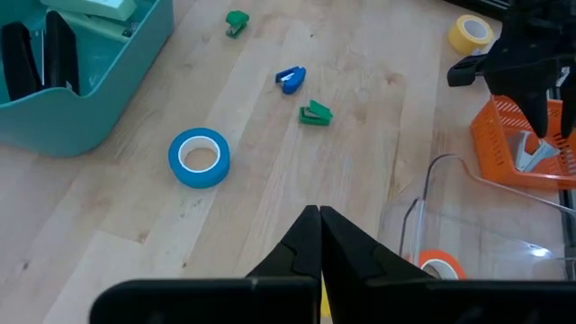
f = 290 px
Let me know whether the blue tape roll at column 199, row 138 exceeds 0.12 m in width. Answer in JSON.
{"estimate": false}
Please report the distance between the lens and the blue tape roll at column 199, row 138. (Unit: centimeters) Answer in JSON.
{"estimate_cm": 31.1}
